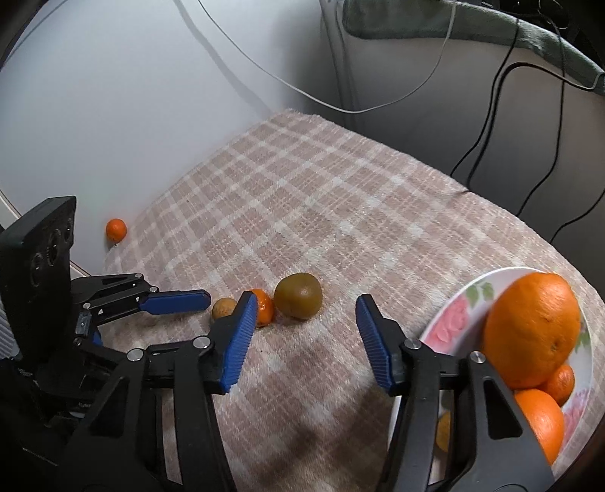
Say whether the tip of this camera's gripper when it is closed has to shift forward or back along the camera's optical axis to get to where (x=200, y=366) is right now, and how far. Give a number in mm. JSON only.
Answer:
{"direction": "back", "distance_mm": 65}

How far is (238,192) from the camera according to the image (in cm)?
26.3

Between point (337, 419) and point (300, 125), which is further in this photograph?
point (300, 125)

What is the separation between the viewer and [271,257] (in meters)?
0.202

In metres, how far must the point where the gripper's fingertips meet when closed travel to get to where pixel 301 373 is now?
0.058

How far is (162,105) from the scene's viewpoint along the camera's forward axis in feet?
0.794

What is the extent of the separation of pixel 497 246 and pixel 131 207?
47.2cm

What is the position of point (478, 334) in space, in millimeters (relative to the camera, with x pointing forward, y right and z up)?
(111, 113, -62)

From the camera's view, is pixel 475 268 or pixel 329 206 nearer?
pixel 475 268

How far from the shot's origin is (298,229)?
0.697ft

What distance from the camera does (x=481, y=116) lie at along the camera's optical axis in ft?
0.729

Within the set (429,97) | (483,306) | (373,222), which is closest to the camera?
(483,306)

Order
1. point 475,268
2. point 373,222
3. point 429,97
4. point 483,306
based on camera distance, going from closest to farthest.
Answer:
point 483,306, point 475,268, point 373,222, point 429,97

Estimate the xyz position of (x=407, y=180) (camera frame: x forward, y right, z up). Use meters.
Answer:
(0.215, 0.104, 0.059)

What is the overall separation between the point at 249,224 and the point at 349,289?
0.392ft

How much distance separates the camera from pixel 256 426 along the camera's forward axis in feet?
0.398

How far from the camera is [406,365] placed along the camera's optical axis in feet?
0.222

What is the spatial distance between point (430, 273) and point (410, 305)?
0.102 ft

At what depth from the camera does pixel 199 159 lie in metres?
0.335

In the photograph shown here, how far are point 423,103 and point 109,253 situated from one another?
549mm

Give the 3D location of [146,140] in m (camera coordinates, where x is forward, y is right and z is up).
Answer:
(0.258, -0.229, 0.142)

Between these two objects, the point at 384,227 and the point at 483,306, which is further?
the point at 384,227

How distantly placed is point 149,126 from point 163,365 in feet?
1.064

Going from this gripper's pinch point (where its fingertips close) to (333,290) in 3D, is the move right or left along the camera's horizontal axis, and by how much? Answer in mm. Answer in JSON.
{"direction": "right", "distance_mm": 20}

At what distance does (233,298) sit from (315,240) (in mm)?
86

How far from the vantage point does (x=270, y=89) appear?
0.336 m

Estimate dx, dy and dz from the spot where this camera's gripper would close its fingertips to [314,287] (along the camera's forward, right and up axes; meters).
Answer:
(0.025, 0.005, 0.004)
